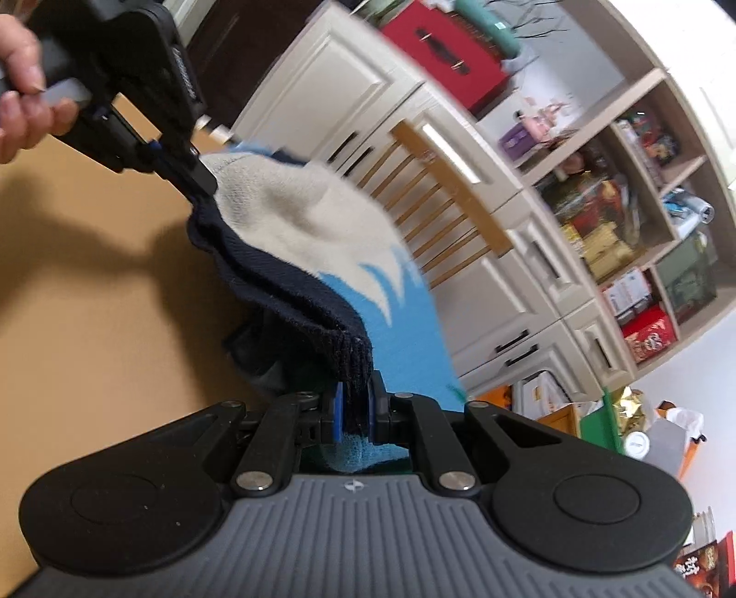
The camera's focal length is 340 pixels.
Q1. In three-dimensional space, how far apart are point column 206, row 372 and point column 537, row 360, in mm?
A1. 1136 millimetres

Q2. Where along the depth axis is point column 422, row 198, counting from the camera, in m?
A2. 0.953 metres

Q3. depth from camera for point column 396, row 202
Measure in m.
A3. 0.975 metres

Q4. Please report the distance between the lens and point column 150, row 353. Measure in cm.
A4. 23.5 centimetres

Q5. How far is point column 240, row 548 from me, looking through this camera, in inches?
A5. 1.5 inches

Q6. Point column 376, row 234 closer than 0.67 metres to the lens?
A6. Yep

